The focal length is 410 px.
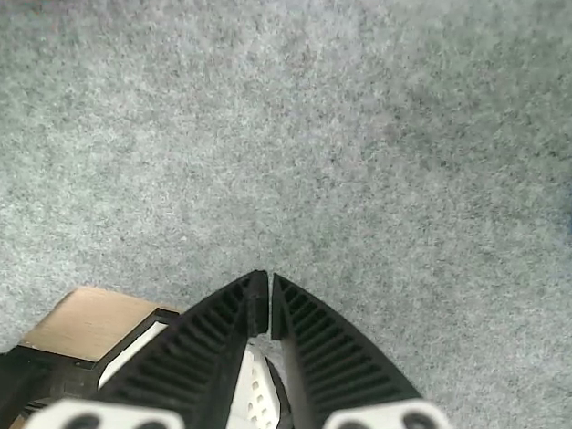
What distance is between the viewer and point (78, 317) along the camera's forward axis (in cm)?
24.9

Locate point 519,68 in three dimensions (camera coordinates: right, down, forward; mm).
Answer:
(109, -68, 190)

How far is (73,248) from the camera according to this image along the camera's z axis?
22.3 centimetres

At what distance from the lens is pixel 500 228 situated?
8.68 inches

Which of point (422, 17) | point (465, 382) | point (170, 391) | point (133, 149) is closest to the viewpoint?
point (170, 391)

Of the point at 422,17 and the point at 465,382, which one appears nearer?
the point at 422,17

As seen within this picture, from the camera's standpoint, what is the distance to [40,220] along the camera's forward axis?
21.9 centimetres

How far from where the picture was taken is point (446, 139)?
0.203 meters

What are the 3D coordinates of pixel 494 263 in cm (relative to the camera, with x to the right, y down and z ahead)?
(11.7, 2.7, 22.8)

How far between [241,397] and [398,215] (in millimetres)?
142

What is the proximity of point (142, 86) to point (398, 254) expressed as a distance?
6.09 inches

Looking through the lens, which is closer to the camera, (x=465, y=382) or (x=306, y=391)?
(x=306, y=391)

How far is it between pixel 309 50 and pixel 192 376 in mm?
152

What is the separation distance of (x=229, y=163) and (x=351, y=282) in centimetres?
9.2

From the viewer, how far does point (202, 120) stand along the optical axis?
201 mm

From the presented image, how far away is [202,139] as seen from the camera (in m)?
0.204

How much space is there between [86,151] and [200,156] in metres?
0.056

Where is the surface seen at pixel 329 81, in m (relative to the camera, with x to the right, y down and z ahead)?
(0.021, -0.062, 0.194)

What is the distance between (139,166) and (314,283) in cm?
11.0

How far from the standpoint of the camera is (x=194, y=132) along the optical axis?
20.3cm

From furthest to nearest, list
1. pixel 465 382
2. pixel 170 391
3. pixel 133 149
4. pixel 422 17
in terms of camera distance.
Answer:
pixel 465 382, pixel 133 149, pixel 422 17, pixel 170 391

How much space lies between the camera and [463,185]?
212 millimetres

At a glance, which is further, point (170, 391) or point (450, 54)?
point (450, 54)
